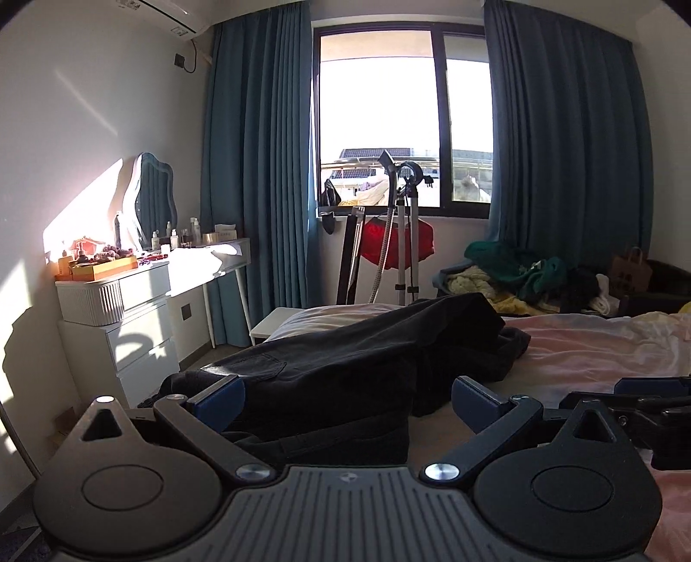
Q: Distance from the cluttered dressing bench located at column 216, row 260 to the point at column 522, row 365? Answer in mm.
A: About 1516 mm.
Q: Distance from the bed located at column 605, row 346 to the black trousers located at column 346, row 372? Answer in mm.
A: About 703 mm.
Q: Distance from the point at column 465, row 467 to the point at column 444, row 89? Answer in mm.
A: About 2293 mm.
Q: Distance from the point at column 431, row 234 to the point at column 336, row 218? Answer in mm.
A: About 679 mm.
Q: Distance from the point at column 282, row 442 to the point at column 519, row 373? Answer in mm.
A: About 486 mm.
Q: Is the bed located at column 605, row 346 nearer to the point the photo was taken from than the cluttered dressing bench located at column 216, row 260?
A: Yes.
Q: From the camera, how far is the black trousers located at column 346, row 372? Answer in mm.
A: About 439 mm.
Q: distance from camera to the point at column 282, row 442? Answer in mm.
A: About 344 mm.
